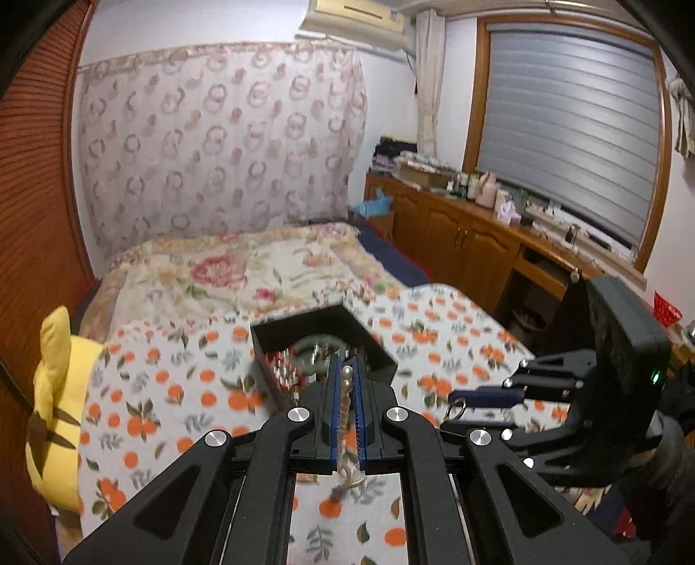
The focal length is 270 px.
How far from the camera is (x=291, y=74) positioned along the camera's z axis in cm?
145.6

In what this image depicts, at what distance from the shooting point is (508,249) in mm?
1240

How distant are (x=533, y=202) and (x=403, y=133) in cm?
134.8

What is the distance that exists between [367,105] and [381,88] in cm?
23.9

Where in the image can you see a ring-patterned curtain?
[216,139]

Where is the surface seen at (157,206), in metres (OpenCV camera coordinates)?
(-1.402, -0.660, 1.531)

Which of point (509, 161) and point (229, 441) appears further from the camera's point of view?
point (509, 161)

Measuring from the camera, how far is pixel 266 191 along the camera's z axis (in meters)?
1.919

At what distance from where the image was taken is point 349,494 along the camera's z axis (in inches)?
7.97

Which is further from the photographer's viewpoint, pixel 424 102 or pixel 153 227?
pixel 424 102

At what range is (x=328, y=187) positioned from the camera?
211.2 centimetres

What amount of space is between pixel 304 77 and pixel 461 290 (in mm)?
1938

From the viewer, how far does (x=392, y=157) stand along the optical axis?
1.987 m

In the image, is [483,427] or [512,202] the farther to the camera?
[512,202]

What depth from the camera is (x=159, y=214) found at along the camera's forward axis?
5.142 feet

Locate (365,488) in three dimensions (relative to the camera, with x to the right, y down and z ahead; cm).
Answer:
(1.8, 18.5, 20.9)

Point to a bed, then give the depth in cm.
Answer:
[269,265], 112.1 cm

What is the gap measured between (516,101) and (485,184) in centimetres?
75.6

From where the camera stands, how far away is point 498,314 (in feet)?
4.738

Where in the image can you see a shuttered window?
(569, 130)
